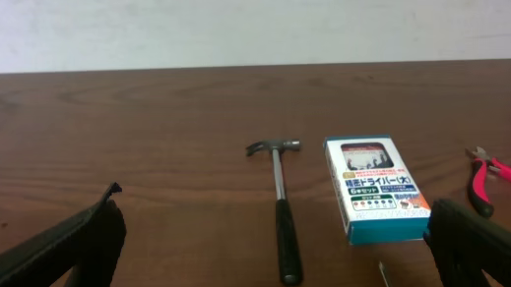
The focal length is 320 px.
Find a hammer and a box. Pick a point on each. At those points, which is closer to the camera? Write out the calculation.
Hammer: pixel (289, 262), depth ≈ 25.4 cm
Box: pixel (384, 207), depth ≈ 28.4 cm
Depths: 25.4 < 28.4
Closer to the camera: hammer
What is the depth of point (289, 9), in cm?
56.3
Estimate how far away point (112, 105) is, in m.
0.499
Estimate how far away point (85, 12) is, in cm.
55.6
